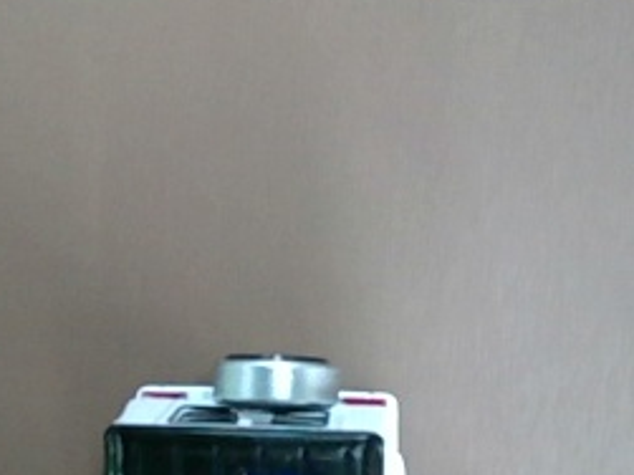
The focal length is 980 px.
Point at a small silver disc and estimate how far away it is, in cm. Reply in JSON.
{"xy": [279, 380], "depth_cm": 14.1}
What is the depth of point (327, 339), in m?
0.19
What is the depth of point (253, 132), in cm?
19.4
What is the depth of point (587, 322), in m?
0.19
